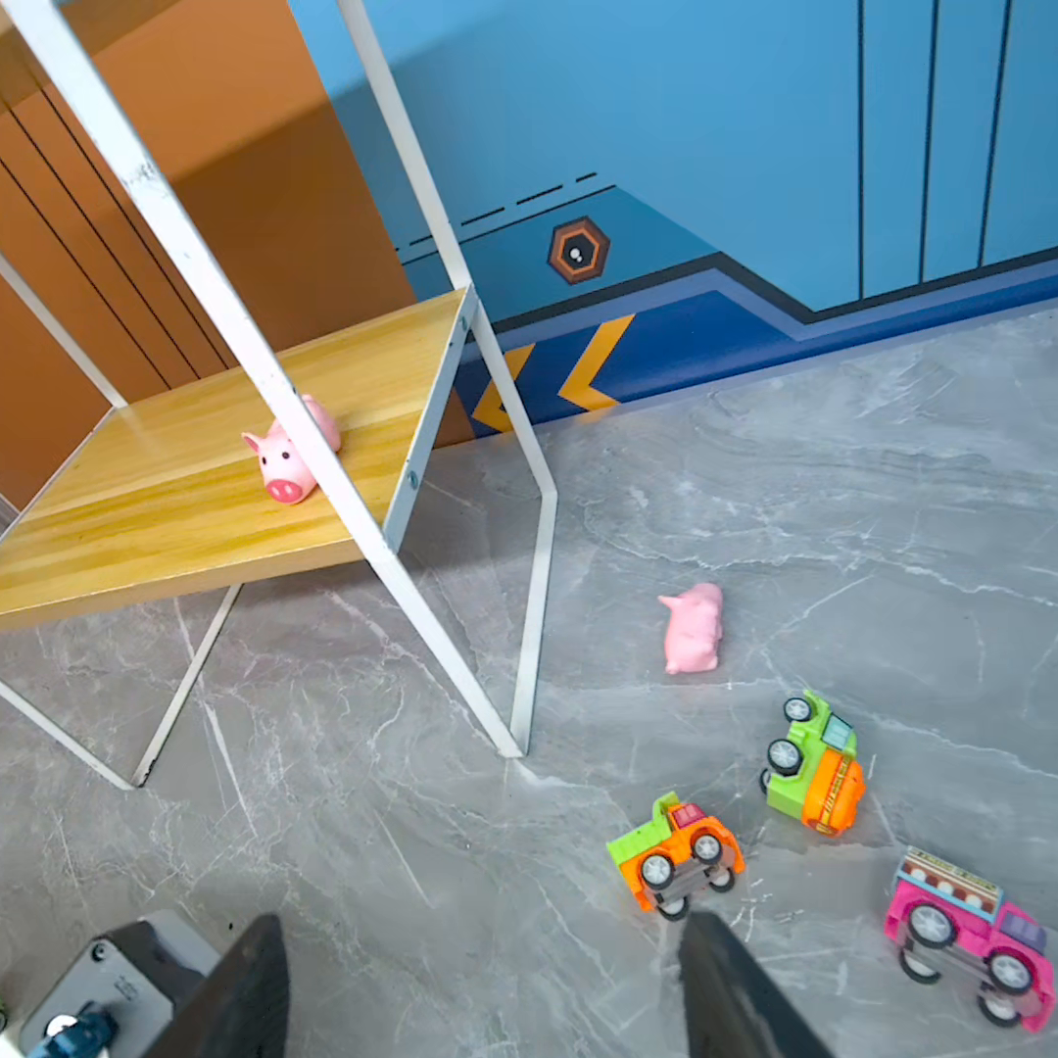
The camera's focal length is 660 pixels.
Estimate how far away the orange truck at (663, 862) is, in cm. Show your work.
Actual span ~ 4.5 cm
Edge pixels: (628, 884), (723, 826)
Apparent span = sqrt((723 - 628)**2 + (884 - 826)**2) = 111 px
Depth = focal length * actual span / apparent span = 660 * 4.5 / 111 = 26.8 cm
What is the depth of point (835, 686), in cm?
31.9
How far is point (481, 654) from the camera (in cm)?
41.8
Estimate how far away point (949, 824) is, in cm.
26.3
